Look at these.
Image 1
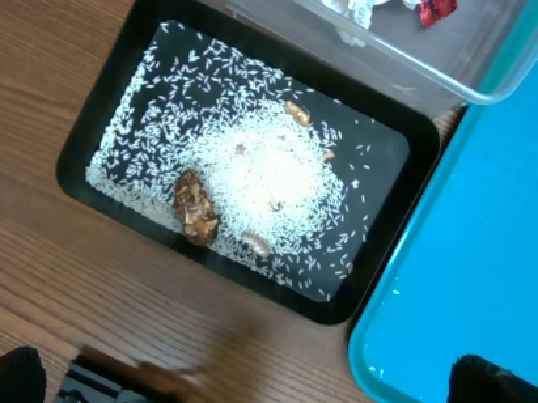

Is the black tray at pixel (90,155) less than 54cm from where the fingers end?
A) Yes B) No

A) Yes

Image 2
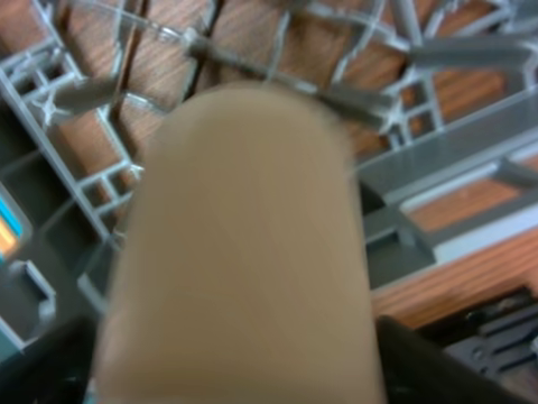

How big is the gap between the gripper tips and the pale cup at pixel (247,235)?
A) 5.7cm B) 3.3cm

B) 3.3cm

